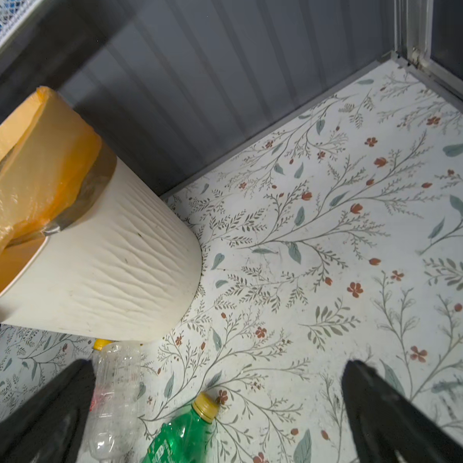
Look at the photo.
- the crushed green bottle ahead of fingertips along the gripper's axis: 0.100 m.
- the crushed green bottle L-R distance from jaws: 0.043 m left.
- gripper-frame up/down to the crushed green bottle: 0.258 m down.
